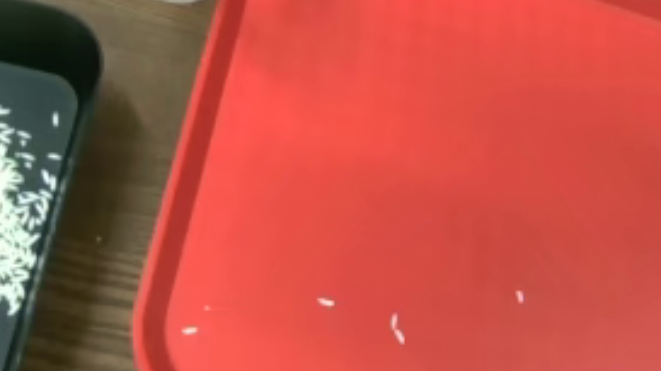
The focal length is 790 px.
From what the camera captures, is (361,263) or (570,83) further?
(570,83)

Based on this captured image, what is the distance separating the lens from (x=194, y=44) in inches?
15.22

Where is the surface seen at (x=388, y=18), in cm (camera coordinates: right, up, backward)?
(3.2, 9.1, -42.1)

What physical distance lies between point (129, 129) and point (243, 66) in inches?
2.51

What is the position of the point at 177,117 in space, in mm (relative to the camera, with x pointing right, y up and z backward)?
(-71, 32, -370)

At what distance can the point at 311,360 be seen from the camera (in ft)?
1.136

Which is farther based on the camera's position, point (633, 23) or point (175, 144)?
point (633, 23)

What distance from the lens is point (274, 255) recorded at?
0.358 m

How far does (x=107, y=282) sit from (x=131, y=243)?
0.019m

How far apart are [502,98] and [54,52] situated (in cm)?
22.8

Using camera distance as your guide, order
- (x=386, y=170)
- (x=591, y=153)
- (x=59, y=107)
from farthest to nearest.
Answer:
(x=591, y=153), (x=386, y=170), (x=59, y=107)

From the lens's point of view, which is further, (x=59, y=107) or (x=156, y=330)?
(x=59, y=107)

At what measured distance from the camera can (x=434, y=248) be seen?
0.380 m

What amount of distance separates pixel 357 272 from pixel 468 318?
0.187ft

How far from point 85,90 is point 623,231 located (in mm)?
277

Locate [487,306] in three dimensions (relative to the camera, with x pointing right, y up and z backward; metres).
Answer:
(0.075, -0.057, -0.376)

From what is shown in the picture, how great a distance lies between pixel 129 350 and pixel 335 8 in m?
0.199

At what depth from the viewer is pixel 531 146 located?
16.34 inches

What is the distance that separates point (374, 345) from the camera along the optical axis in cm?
35.5

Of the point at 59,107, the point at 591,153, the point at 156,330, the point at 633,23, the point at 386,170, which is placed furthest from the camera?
the point at 633,23

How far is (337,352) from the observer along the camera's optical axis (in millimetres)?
350

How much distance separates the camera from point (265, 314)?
13.70 inches

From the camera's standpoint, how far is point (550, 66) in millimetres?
439
